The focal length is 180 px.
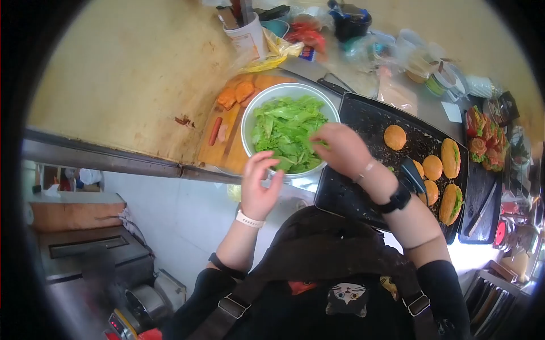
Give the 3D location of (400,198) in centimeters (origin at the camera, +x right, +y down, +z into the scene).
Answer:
(19.4, 3.6, 25.6)

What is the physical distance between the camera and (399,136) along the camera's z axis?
0.460m

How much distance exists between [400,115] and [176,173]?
2.662 ft

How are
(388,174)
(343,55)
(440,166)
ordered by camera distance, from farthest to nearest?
(343,55), (440,166), (388,174)

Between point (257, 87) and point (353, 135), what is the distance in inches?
17.00

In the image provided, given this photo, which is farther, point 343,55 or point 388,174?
point 343,55

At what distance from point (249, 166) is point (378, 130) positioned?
0.441 metres

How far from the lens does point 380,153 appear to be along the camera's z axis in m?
0.509

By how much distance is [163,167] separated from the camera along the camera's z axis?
43.4 centimetres

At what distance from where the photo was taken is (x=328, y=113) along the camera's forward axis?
437mm

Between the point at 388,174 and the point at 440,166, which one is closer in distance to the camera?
the point at 388,174

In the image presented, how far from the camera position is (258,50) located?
1.769ft

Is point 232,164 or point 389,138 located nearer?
point 389,138

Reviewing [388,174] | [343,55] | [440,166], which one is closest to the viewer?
[388,174]

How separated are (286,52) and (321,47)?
14.0 cm

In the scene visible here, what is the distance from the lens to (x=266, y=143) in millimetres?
438

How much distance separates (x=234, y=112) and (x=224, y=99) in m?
0.071

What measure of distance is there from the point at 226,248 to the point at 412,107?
0.746 m

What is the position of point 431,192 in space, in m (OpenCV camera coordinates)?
(0.461, 0.045, 0.424)

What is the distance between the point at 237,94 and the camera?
55.8 centimetres

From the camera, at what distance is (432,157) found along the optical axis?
1.448 feet

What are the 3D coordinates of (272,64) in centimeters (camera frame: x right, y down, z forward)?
(-6.2, -43.6, 56.6)

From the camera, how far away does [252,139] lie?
45.4 centimetres
